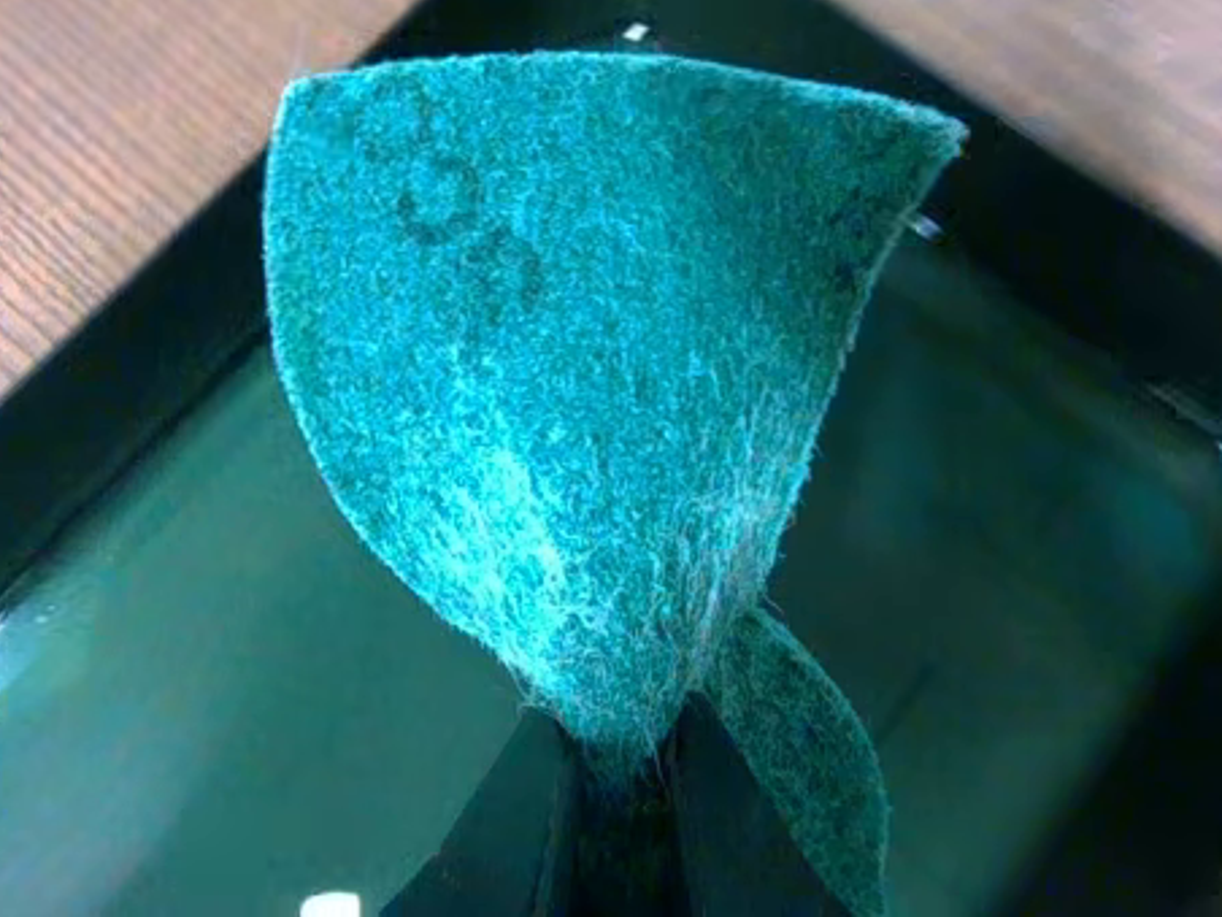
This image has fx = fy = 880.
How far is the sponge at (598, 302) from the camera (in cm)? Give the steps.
Actual size ≈ 5.9 cm
Edge pixels: (555, 715), (624, 56)
Apparent size = √((624 − 555)² + (715 − 56)²) = 663 px
Depth = focal length × actual size / apparent size = 880 × 5.9 / 663 = 7.8 cm
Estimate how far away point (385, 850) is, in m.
0.159
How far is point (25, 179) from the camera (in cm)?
20.2
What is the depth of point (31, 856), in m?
0.161
